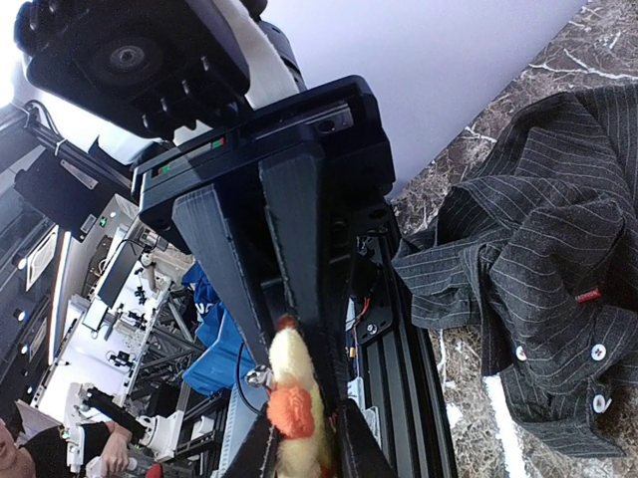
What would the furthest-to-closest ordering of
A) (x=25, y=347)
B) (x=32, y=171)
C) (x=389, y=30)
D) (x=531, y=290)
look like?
(x=25, y=347), (x=32, y=171), (x=389, y=30), (x=531, y=290)

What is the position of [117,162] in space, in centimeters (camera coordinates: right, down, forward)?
(-24.3, -9.7, 37.6)

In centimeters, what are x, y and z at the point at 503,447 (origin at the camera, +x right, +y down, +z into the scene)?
(16.5, 17.7, 22.1)

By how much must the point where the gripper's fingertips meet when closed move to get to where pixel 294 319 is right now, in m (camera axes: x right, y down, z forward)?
(-0.005, -0.029, 0.004)

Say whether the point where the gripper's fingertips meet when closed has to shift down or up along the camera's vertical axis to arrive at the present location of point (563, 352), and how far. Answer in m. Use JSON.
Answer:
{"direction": "down", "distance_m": 0.023}

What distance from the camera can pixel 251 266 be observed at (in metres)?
0.105

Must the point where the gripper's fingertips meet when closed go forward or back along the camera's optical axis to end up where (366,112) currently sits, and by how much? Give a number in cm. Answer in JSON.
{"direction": "forward", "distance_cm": 2.1}

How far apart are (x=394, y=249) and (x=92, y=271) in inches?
240.68

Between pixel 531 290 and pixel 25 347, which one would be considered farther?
pixel 25 347

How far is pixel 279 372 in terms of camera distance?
0.086 metres

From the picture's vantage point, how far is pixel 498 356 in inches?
8.67

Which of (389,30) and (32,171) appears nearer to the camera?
(389,30)

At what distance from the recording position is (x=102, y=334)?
2838 mm

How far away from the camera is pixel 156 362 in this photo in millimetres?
3141

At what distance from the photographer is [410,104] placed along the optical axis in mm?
525

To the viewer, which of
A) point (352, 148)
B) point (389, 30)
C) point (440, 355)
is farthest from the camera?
point (389, 30)

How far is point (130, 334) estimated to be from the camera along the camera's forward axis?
9.579 feet

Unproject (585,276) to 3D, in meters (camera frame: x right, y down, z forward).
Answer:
(0.187, 0.025, 0.179)

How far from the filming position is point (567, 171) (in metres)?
0.260

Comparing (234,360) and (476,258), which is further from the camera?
(234,360)

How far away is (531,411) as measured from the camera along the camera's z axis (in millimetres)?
212

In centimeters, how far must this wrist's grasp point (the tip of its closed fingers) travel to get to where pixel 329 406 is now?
0.7

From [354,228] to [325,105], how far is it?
0.055 m

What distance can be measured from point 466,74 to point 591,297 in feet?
1.395

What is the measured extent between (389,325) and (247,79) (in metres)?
0.395

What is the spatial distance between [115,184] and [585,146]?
0.776 m
